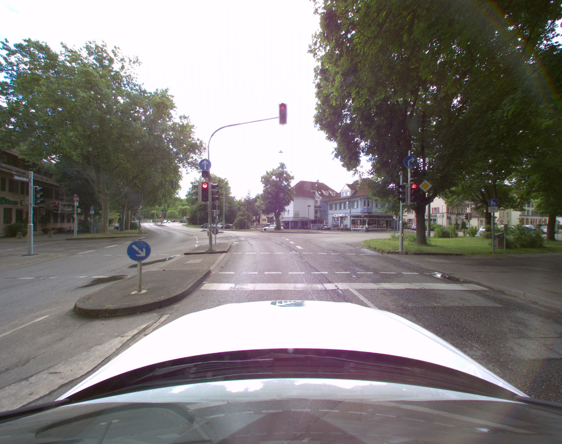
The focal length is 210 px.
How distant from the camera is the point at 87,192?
1048 inches

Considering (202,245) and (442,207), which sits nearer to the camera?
(202,245)

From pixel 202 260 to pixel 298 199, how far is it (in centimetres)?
5001

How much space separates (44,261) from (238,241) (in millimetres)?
10483

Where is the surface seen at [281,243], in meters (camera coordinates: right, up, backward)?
(-0.27, -1.61, -15.05)

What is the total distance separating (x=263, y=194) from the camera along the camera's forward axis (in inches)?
1411

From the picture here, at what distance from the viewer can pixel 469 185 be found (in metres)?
21.3

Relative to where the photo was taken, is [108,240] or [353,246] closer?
[353,246]

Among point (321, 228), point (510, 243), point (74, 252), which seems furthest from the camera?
point (321, 228)

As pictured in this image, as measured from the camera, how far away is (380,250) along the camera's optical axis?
36.2 feet

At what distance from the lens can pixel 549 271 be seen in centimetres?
680

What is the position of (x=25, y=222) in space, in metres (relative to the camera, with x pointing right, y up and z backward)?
(-28.83, -0.25, -23.32)

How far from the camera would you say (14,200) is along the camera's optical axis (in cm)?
2197

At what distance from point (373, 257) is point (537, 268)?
523 centimetres

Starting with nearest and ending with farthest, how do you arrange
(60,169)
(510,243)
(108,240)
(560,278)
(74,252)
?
1. (560,278)
2. (74,252)
3. (510,243)
4. (108,240)
5. (60,169)

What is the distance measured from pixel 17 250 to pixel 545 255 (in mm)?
30035

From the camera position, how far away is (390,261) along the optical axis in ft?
27.7

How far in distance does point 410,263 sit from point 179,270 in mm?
8077

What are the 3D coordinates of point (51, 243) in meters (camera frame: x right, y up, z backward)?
(-18.34, -1.79, -16.55)

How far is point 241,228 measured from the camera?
43.9 metres

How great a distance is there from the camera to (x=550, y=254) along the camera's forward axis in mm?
11315

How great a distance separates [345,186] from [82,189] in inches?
1813

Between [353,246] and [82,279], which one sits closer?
[82,279]
